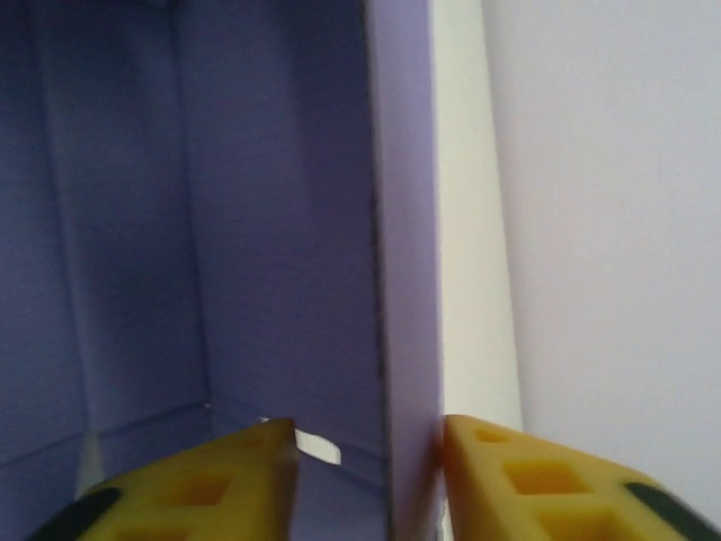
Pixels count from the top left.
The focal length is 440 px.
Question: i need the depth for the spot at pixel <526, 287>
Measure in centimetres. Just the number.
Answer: 51

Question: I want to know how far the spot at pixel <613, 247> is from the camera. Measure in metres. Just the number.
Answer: 0.45

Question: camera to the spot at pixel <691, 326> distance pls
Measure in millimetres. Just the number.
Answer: 427

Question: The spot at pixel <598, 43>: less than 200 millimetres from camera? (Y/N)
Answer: N

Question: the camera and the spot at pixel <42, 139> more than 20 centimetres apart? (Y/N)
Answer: N

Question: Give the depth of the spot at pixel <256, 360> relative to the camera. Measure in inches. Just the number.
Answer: 5

